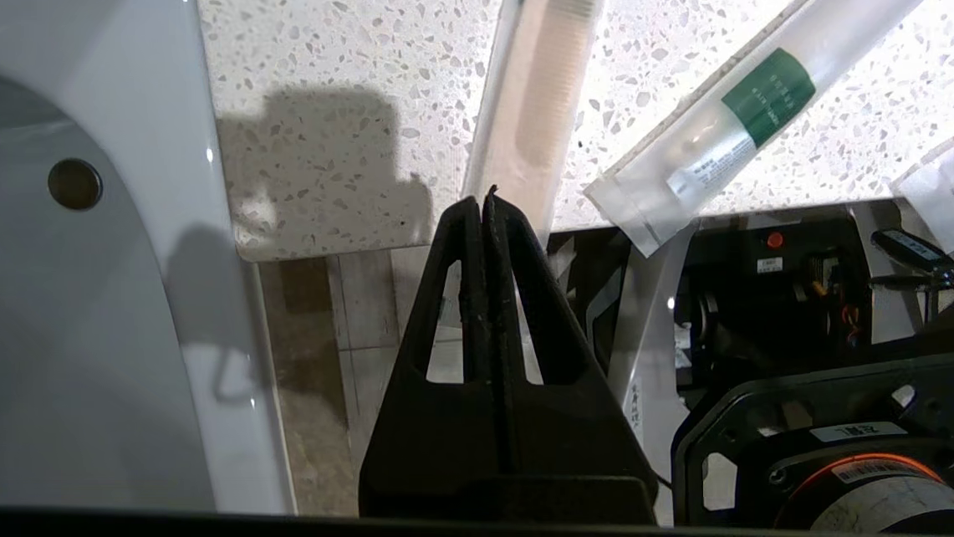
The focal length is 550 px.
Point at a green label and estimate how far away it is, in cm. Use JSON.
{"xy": [772, 94], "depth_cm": 19.6}
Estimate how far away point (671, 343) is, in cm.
83.7
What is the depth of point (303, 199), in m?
0.22
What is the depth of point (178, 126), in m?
0.42
